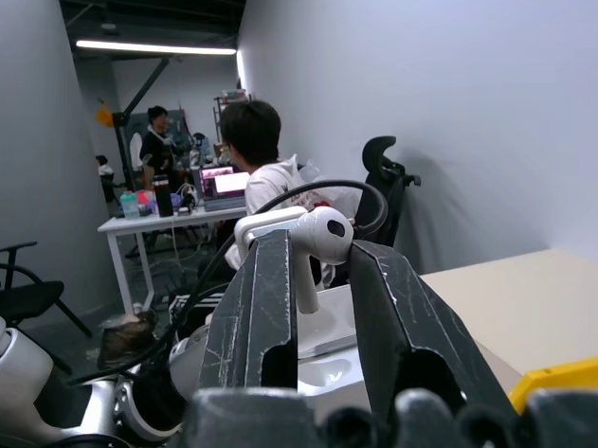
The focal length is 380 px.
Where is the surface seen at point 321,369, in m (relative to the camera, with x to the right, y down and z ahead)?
(0.032, 0.207, 0.529)

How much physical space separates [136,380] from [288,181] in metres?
1.000

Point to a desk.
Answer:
(174, 220)

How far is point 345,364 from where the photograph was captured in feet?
1.756

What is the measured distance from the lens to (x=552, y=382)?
0.350 m

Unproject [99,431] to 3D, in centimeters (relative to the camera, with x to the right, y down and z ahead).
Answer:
(-15.5, 16.2, 28.5)

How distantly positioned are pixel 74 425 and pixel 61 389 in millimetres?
29

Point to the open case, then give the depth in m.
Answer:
(326, 350), 0.573 m

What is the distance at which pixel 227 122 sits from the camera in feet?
4.410

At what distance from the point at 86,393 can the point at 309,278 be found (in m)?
0.286

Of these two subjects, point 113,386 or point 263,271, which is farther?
point 113,386

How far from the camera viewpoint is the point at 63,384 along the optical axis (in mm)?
294

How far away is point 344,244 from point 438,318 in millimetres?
39

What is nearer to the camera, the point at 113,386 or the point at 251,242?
the point at 251,242

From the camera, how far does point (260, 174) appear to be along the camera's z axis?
121.6 centimetres

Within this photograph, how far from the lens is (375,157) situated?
1330mm

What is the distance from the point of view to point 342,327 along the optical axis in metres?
0.635

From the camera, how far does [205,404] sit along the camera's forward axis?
4.7 cm

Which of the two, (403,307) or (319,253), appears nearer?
(403,307)
